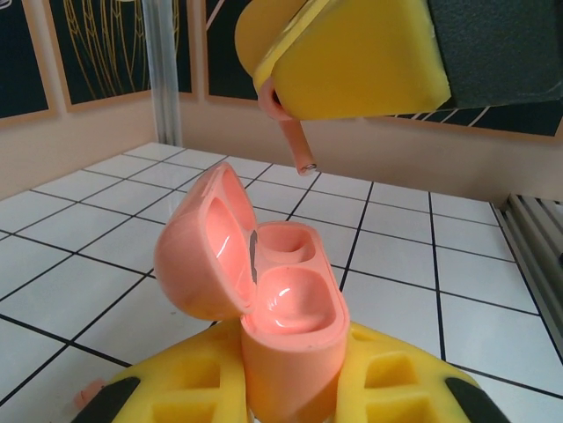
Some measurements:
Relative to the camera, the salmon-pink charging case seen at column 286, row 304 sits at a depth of 7.5 centimetres.
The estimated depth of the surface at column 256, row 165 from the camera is 69.4 centimetres.
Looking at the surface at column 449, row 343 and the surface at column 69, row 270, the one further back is the surface at column 69, row 270.
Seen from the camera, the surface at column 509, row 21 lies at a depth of 7.4 centimetres.
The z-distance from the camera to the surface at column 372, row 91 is 7.9 centimetres.
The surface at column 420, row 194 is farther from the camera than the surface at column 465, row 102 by 53.3 centimetres.
